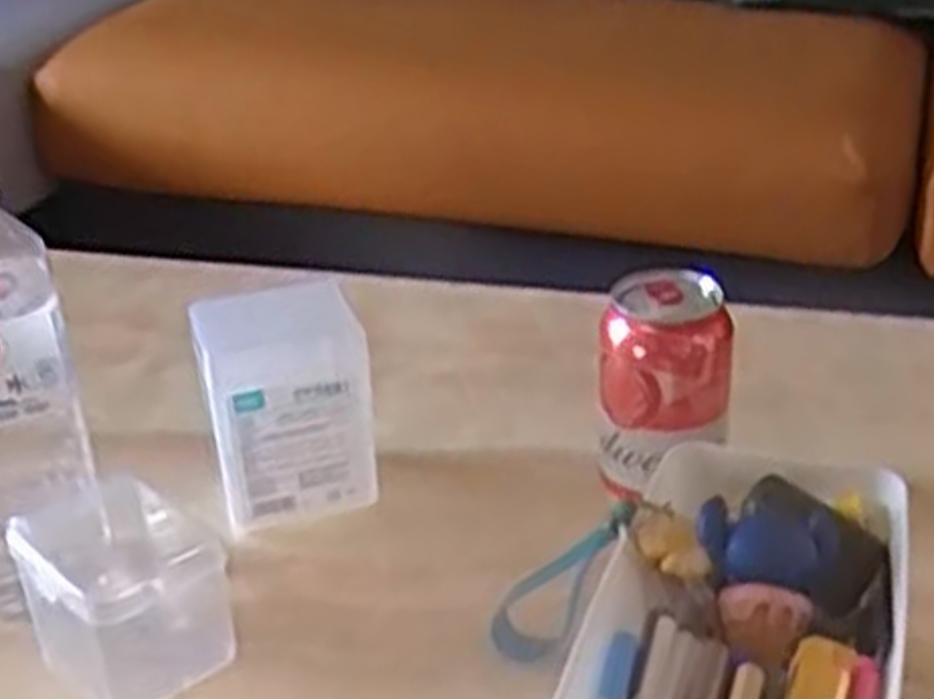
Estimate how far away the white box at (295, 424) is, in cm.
68.6
